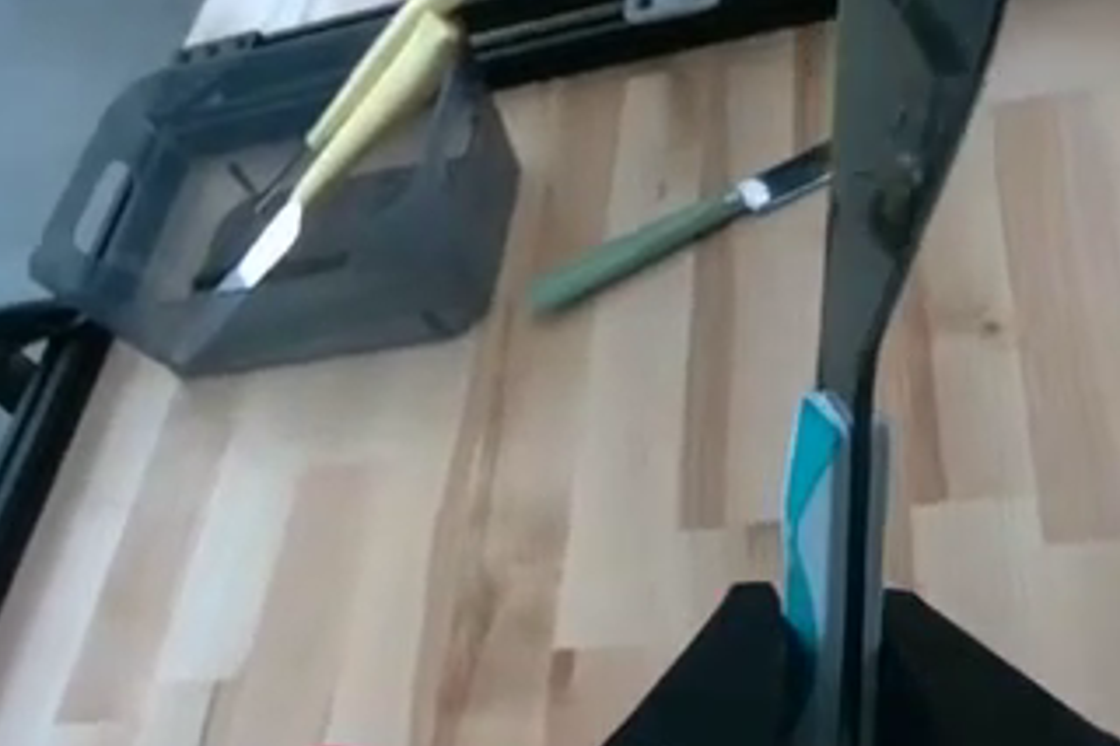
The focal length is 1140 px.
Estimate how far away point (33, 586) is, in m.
0.501
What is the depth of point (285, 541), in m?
0.474
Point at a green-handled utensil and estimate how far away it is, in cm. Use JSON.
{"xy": [796, 180], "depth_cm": 50.6}
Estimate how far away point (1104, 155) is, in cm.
46.6
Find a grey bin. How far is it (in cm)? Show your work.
Location: (383, 281)
Edge pixels: (48, 233), (515, 165)
Apparent size = √((515 − 48)² + (233 − 165)²) = 472 px
Physical size ≈ 21.5 cm
Depth = focal length × physical size ÷ apparent size = 1140 × 21.5 ÷ 472 = 51.9 cm
